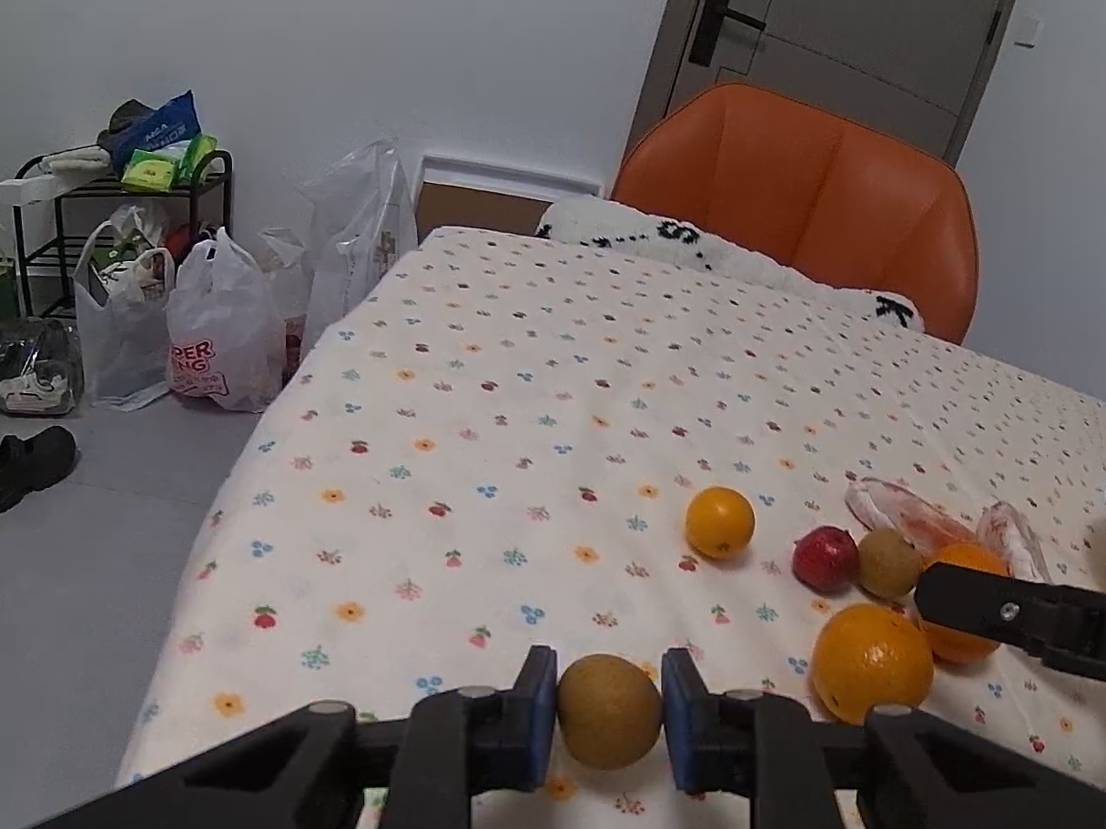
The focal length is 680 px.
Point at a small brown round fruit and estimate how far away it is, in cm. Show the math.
Location: (609, 706)
Edges: (609, 654), (609, 769)
Apparent size = 769 - 654 = 115 px
Real size ~ 2.5 cm
Distance from the camera = focal length * real size / apparent size = 680 * 2.5 / 115 = 14.8 cm
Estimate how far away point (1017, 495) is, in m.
0.359
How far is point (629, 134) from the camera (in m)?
1.499
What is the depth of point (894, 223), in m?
0.766
